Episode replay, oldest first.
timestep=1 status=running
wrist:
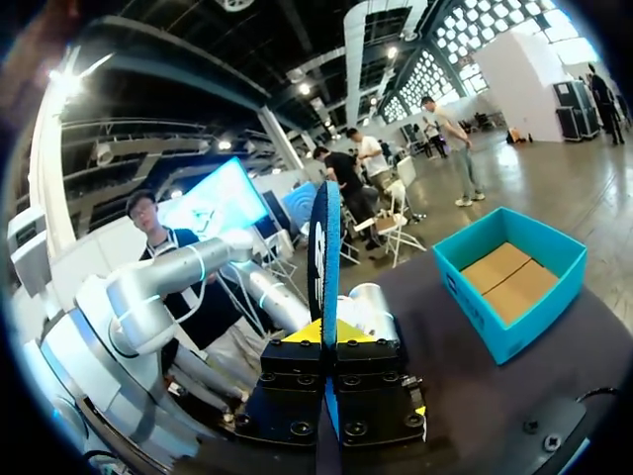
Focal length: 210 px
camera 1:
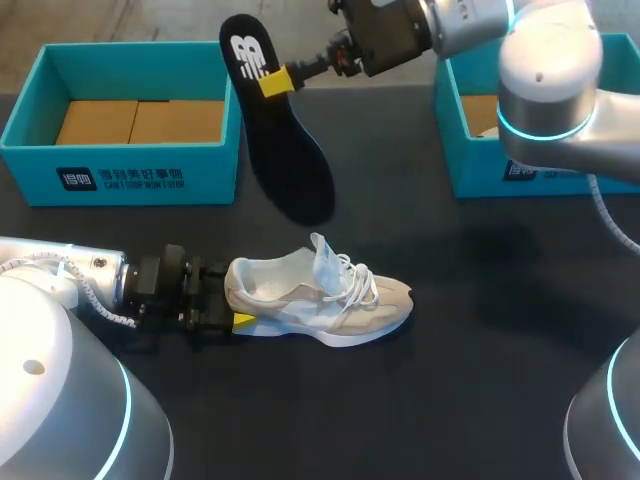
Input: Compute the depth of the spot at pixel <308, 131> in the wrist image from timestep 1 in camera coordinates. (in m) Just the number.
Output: 6.97
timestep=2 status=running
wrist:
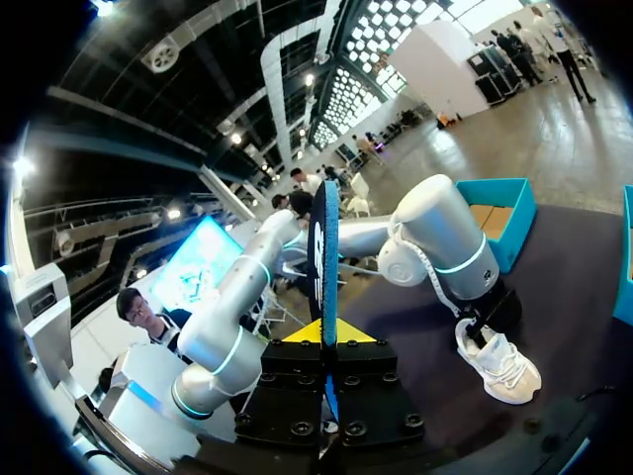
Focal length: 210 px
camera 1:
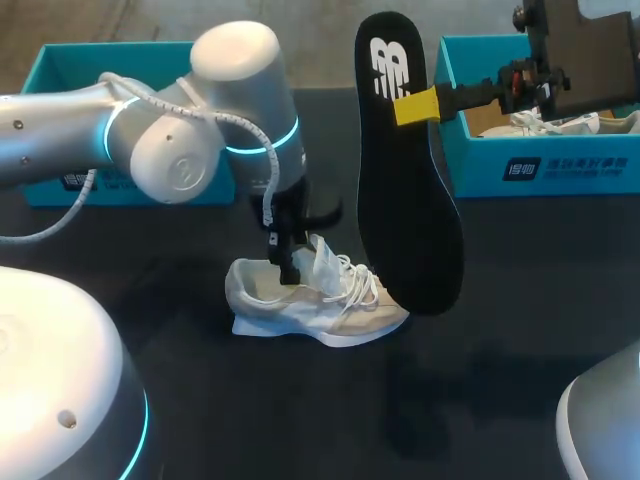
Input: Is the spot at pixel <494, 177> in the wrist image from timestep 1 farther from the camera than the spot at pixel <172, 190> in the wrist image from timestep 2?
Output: No
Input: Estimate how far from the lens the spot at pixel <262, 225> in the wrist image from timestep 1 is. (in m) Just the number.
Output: 4.60
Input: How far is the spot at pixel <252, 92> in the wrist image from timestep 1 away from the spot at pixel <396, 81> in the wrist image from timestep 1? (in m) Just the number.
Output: 5.35
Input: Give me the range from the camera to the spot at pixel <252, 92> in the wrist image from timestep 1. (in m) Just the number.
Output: 4.51
